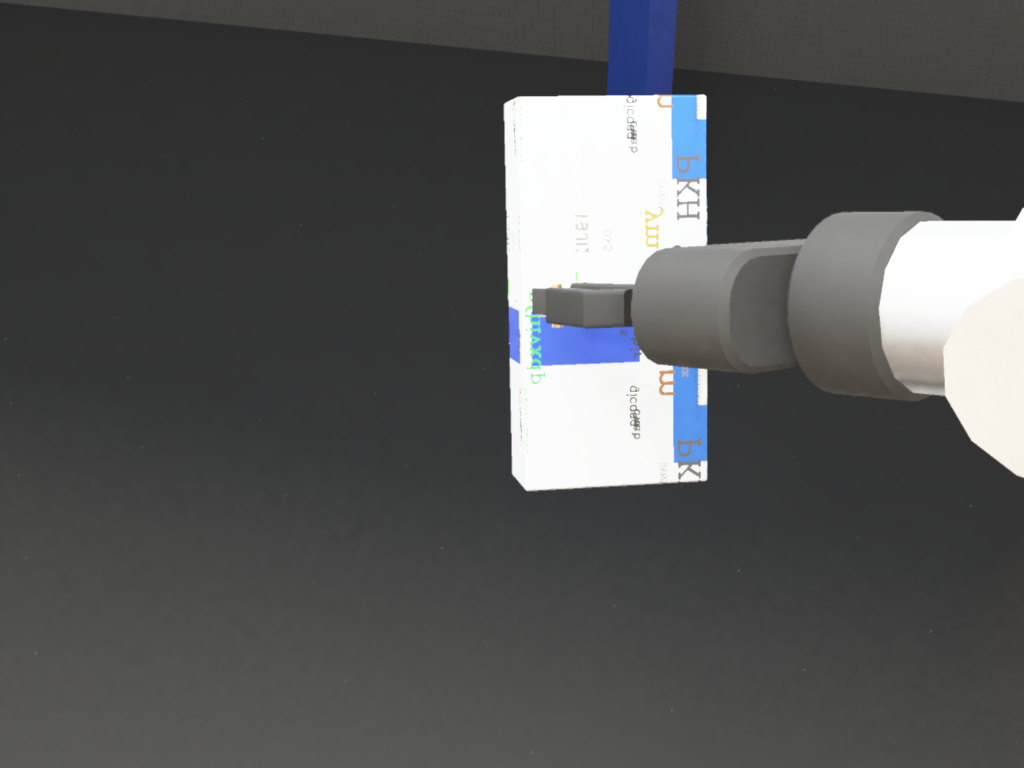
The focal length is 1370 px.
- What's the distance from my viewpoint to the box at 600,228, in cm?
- 63 centimeters.
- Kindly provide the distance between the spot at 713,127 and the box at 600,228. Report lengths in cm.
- 235 centimeters.
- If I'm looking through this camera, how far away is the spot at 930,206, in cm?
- 264 centimeters.
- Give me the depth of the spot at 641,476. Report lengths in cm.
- 65 centimeters.
